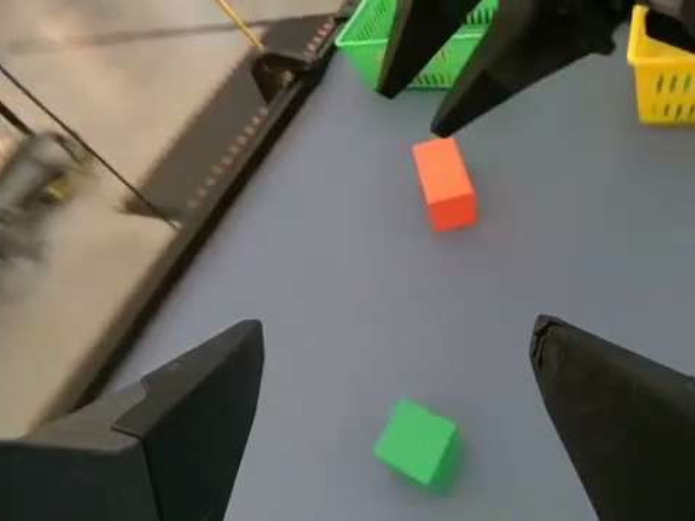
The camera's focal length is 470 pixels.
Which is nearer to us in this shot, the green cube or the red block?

The green cube

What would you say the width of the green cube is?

37 mm

